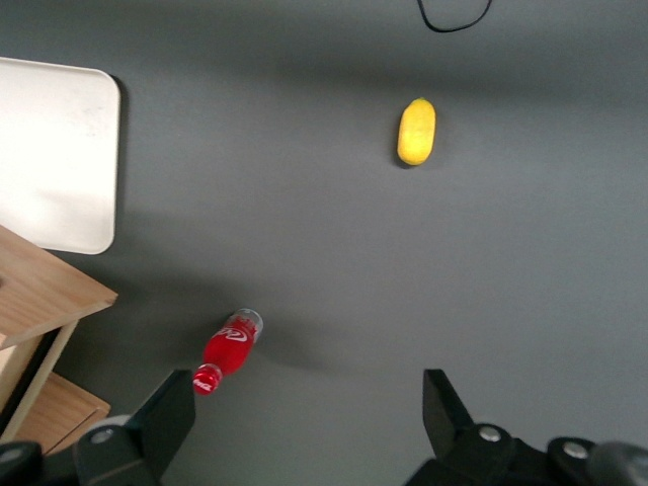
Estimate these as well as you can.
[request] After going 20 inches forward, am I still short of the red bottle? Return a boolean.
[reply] False
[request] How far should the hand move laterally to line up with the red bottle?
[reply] Left: 4.5 inches.
